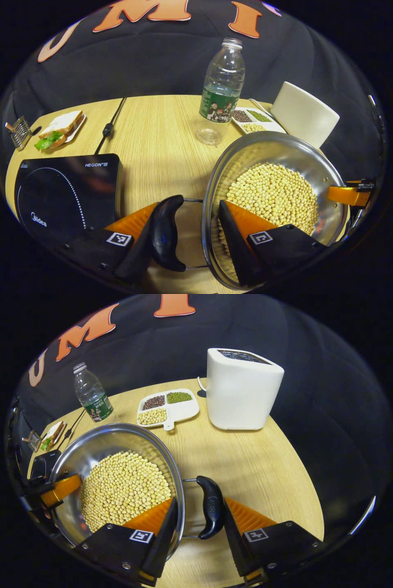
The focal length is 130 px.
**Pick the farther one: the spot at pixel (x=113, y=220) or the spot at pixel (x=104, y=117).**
the spot at pixel (x=104, y=117)

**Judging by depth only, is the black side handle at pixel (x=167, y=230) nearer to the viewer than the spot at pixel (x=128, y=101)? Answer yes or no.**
yes

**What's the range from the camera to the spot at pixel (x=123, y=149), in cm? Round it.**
approx. 21 cm

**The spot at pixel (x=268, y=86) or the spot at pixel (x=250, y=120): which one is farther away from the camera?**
the spot at pixel (x=268, y=86)

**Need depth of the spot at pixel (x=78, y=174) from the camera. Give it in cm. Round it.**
approx. 11 cm

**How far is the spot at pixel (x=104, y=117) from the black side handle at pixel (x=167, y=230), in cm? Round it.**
approx. 34 cm

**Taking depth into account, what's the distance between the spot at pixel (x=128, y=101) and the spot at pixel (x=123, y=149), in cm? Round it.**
approx. 24 cm

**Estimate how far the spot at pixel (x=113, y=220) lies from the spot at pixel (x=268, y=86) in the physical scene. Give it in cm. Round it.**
approx. 60 cm

